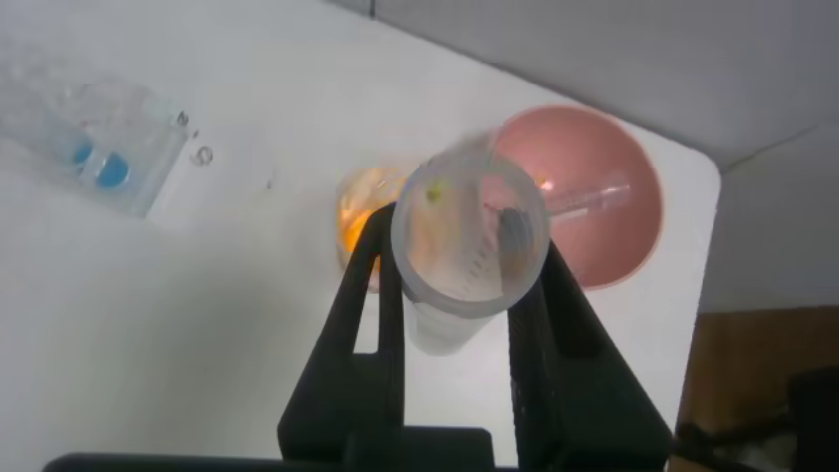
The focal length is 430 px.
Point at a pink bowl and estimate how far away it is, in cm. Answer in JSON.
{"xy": [566, 143], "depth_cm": 36.7}
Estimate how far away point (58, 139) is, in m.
0.343
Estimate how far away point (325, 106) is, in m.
0.391
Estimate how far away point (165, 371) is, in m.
0.328
